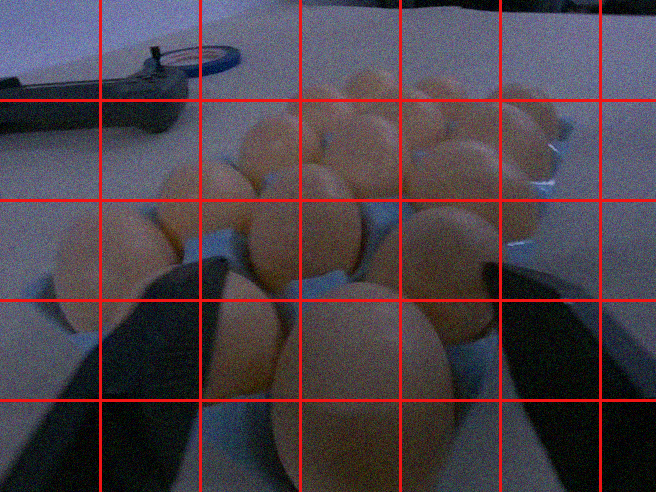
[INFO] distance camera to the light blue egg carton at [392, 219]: 5.7 in.
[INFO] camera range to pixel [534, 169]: 7.1 in.
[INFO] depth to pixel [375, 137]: 6.6 in.
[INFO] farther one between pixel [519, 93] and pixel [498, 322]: Pixel [519, 93].
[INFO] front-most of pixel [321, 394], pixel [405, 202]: Pixel [321, 394].
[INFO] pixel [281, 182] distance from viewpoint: 5.7 in.
